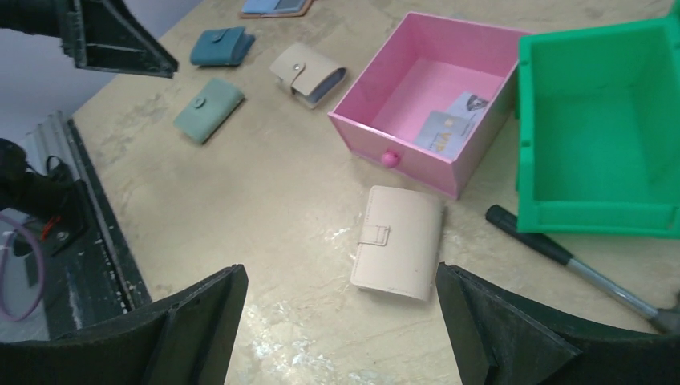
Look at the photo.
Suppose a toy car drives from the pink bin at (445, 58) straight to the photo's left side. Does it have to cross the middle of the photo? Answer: yes
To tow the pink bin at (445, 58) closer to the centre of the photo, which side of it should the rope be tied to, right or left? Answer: left
